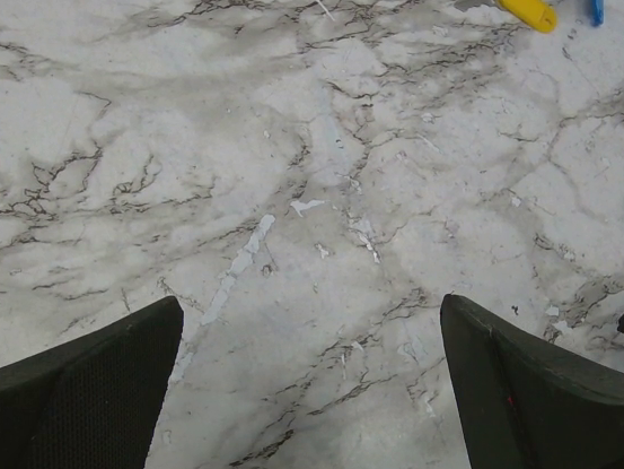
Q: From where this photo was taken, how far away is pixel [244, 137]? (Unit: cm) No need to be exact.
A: About 24 centimeters.
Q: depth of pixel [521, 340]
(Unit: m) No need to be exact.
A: About 0.10 meters.
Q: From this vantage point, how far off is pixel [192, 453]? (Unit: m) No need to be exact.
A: About 0.19 meters.
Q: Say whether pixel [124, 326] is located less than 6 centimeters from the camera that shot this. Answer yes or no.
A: No.
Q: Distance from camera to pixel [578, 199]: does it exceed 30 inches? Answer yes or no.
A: No.
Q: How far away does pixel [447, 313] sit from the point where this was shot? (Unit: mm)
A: About 139 millimeters.
